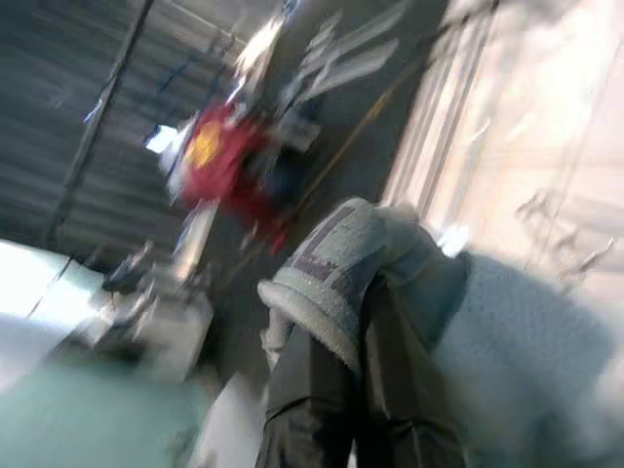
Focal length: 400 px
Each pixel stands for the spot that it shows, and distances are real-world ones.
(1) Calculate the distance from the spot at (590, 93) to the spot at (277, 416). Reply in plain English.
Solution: About 1.05 m apart.
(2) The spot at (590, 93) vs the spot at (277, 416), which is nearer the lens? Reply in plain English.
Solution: The spot at (277, 416), by the look of it.
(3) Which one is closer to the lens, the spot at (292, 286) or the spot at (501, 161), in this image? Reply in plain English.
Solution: Pretty sure it's the spot at (292, 286).
